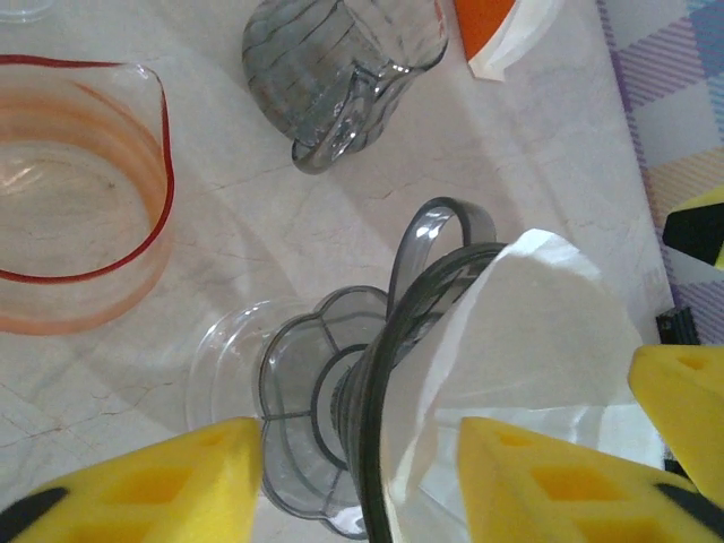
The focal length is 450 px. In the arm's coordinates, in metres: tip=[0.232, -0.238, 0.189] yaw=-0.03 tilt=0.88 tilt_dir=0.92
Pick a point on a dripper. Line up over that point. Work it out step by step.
Dripper: pixel (311, 396)
Spot straight below the gripper: (359, 440)
Offset right in the picture ≈ 0.028 m (measured in the arm's xy plane; from this camera angle, the point appears left of the landing spot)
Offset up in the picture ≈ 0.006 m
Picture right, in the arm's axes = (cos(yaw), sin(yaw)) = (cos(-0.03), sin(-0.03)) = (1.000, -0.030)
Picture up, in the arm's axes = (-sin(yaw), cos(yaw)) = (0.030, 1.000)
Move = offset right * picture right + offset up * picture up = 0.028 * (1.000, -0.030) + 0.006 * (0.030, 1.000) = (0.028, 0.005) m
Goal = tip + move = (0.232, -0.238) + (0.028, 0.005) = (0.260, -0.233) m
Length of the move = sqrt(0.028^2 + 0.005^2) = 0.028 m
Lined up before the move (within 0.02 m)? 0.028 >= 0.02, so no
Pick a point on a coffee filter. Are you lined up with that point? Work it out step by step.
Coffee filter: pixel (532, 328)
Spot straight below the gripper: (359, 440)
Offset right in the picture ≈ 0.072 m
Offset up in the picture ≈ 0.027 m
Picture right, in the arm's axes = (cos(yaw), sin(yaw)) = (cos(-0.03), sin(-0.03)) = (1.000, -0.030)
Picture up, in the arm's axes = (-sin(yaw), cos(yaw)) = (0.030, 1.000)
Move = offset right * picture right + offset up * picture up = 0.072 * (1.000, -0.030) + 0.027 * (0.030, 1.000) = (0.073, 0.025) m
Goal = tip + move = (0.232, -0.238) + (0.073, 0.025) = (0.305, -0.213) m
Length of the move = sqrt(0.073^2 + 0.025^2) = 0.077 m
Lined up (within 0.02 m)? 0.077 >= 0.02, so no
